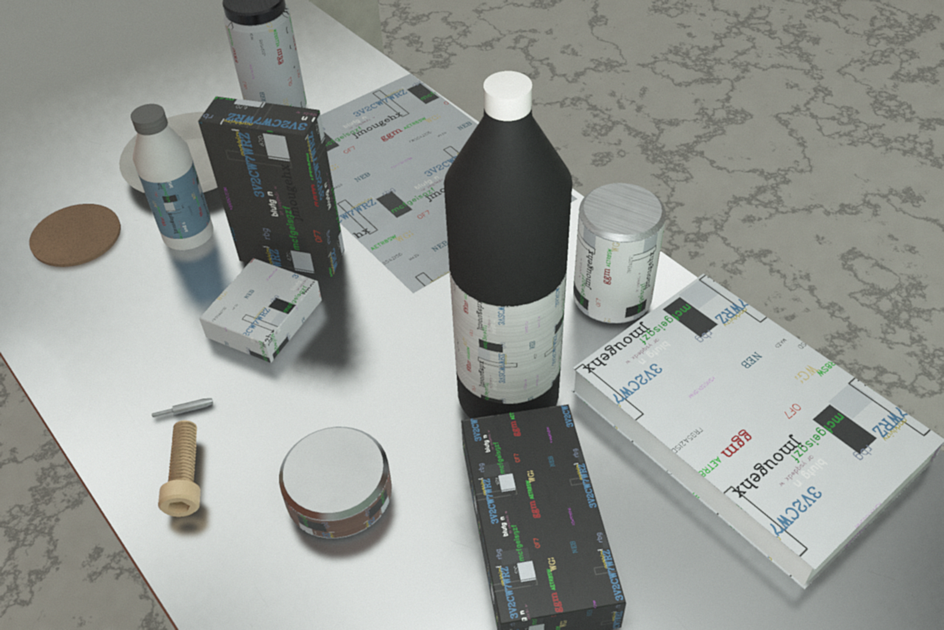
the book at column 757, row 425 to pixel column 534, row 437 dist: 7.0 inches
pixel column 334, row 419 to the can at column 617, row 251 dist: 10.9 inches
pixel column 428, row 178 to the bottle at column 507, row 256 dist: 15.5 inches
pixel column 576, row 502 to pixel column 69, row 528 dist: 55.7 inches
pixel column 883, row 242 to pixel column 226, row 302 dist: 72.6 inches
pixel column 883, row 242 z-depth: 88.9 inches
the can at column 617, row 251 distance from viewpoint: 31.5 inches
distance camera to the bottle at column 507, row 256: 25.3 inches
